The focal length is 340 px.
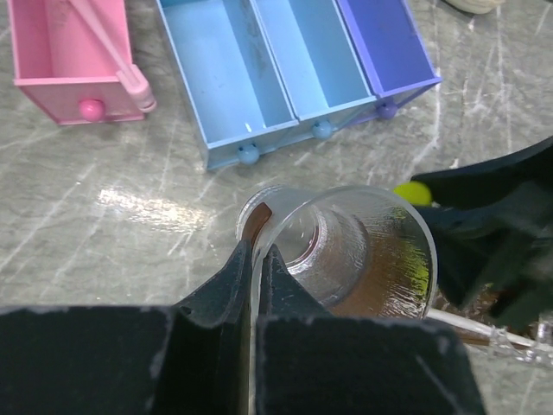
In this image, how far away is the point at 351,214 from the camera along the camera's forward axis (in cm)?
18.6

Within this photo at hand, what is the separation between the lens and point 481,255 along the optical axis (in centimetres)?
16.9

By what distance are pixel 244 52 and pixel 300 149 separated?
10.7 cm

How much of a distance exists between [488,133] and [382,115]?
0.18 meters

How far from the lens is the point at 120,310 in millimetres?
35

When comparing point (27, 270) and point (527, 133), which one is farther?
point (527, 133)

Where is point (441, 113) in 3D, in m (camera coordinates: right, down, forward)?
(0.197, -0.114, 0.400)

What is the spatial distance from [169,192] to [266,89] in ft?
0.42

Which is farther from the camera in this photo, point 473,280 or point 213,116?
point 213,116

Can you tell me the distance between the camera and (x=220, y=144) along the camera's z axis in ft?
0.82

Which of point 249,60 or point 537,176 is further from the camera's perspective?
point 249,60

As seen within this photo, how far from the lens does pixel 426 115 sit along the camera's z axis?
394 millimetres

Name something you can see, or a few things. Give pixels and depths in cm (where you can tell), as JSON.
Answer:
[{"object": "clear see-through plastic tumbler", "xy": [363, 251]}, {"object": "compartment box", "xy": [269, 78], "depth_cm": 28.9}]

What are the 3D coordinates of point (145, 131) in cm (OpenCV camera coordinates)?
(-12.0, -7.2, 31.1)

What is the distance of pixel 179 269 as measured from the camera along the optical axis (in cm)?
30.3

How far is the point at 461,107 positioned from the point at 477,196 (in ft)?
0.86

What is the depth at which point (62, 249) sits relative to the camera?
11.08 inches

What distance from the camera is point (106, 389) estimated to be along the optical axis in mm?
30
